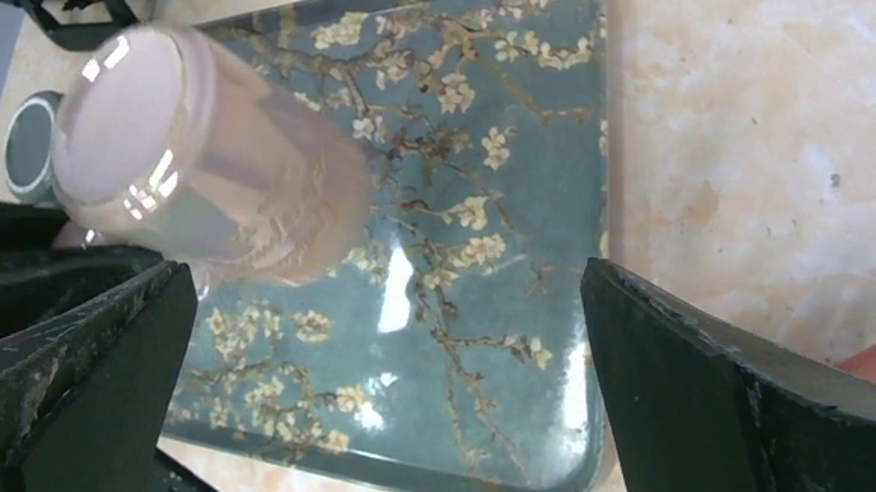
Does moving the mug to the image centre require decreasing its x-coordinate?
no
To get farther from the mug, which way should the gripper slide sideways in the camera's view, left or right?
right
